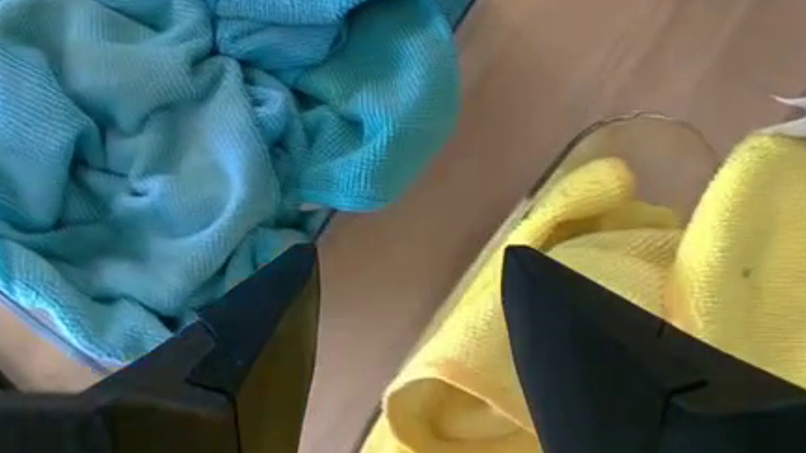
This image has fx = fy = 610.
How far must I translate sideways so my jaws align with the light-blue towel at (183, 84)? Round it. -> Close to 0.08 metres left.
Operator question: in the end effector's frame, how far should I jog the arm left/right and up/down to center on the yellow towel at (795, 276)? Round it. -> The gripper should go 0.12 metres right and 0.04 metres down.
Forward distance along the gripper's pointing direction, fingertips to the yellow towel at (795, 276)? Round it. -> I'd say 0.07 metres.
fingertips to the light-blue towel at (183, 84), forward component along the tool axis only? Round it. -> 0.13 metres in the pointing direction.
